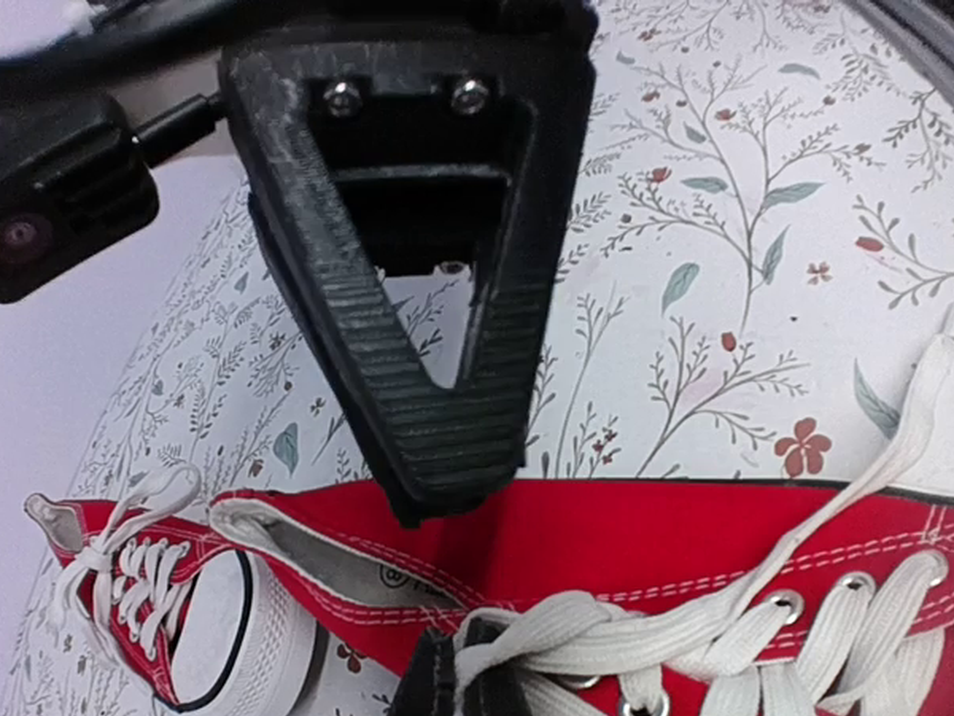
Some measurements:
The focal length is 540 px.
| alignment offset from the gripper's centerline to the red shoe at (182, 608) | Left by 11 centimetres, down by 7 centimetres. |
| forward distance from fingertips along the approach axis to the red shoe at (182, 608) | 6 centimetres. |
